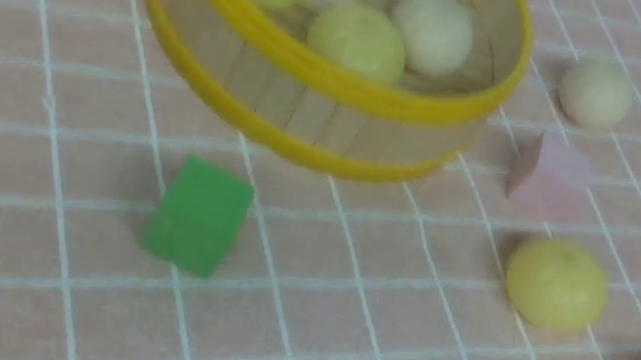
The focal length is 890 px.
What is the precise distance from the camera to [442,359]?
19.38 inches

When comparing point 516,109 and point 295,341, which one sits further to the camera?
point 516,109

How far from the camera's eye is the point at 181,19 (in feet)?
1.632

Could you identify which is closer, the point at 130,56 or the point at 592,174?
the point at 130,56

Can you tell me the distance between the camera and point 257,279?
0.459 meters

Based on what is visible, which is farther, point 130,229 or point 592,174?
point 592,174

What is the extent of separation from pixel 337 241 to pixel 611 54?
0.345 meters

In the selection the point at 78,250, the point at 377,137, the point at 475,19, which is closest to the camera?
the point at 78,250

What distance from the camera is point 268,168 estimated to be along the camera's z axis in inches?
19.91

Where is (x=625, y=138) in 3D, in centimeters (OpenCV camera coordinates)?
(22.9, -3.1, 66.0)

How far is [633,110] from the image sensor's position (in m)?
0.683

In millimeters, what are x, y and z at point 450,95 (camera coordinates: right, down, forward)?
(79, -51, 535)

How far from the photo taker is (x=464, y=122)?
19.90 inches

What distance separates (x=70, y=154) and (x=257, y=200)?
0.101 m

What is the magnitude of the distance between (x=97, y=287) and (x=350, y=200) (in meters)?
0.169

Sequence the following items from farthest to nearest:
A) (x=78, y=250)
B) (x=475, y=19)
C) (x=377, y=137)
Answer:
1. (x=475, y=19)
2. (x=377, y=137)
3. (x=78, y=250)

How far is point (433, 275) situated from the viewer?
0.526m

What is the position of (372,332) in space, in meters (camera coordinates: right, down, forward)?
(0.028, 0.083, 0.478)

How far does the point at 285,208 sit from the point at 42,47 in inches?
6.08

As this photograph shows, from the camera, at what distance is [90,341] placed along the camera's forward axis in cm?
39.5

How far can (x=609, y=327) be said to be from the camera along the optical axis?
559 mm

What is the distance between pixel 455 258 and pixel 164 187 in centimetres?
18.7

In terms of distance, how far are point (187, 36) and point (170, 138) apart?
0.194ft
